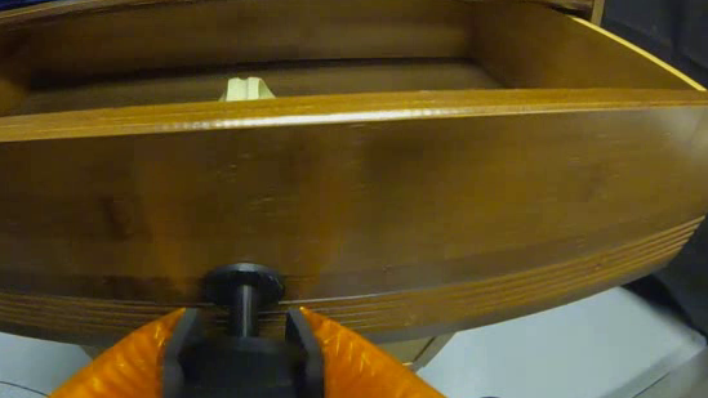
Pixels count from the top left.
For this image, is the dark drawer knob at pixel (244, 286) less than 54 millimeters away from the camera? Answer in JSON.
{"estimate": false}

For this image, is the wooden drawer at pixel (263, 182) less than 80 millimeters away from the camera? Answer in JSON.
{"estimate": false}

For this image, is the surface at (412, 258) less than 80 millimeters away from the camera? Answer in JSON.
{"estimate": false}

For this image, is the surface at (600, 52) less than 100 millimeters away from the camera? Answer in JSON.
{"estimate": false}

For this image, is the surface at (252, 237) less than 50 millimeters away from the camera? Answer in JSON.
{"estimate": false}

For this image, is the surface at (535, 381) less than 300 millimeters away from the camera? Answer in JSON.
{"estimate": false}

